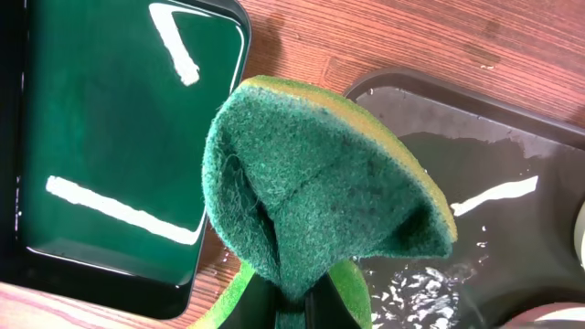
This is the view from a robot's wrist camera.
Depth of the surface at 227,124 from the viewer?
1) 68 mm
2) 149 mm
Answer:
1
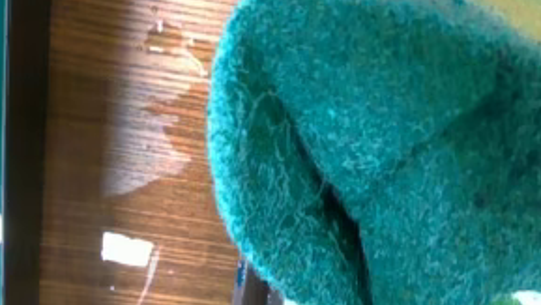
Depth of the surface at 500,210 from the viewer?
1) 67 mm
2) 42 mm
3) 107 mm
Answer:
1
